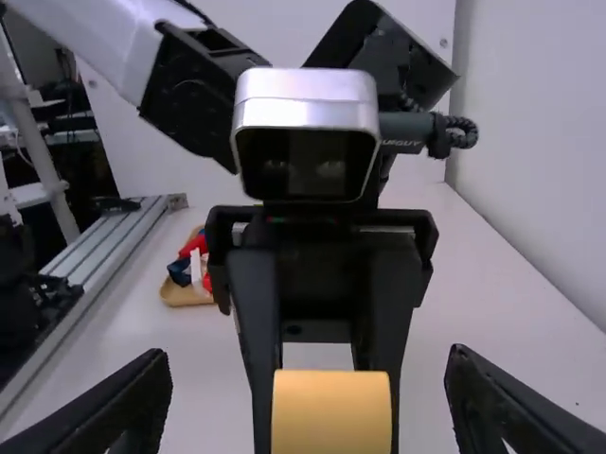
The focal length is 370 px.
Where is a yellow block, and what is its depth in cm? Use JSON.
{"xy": [327, 411], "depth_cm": 9.6}
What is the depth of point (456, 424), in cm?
8.7
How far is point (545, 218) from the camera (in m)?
0.554
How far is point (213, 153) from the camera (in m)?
0.215
